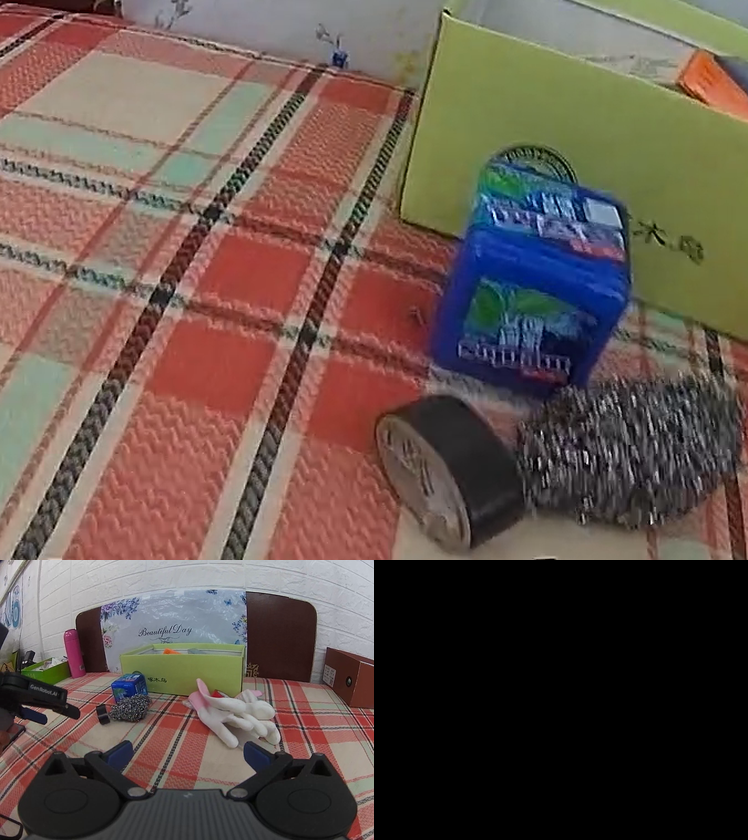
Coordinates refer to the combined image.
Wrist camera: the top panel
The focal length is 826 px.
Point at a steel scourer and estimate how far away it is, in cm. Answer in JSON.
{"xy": [630, 447], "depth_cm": 21.8}
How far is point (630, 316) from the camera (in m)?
0.306
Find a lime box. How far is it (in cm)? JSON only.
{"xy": [698, 224], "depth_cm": 27.9}
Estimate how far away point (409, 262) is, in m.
0.305
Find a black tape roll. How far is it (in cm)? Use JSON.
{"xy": [448, 469], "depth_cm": 20.9}
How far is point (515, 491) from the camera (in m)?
0.211
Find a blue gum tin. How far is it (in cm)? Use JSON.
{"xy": [537, 303], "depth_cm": 23.9}
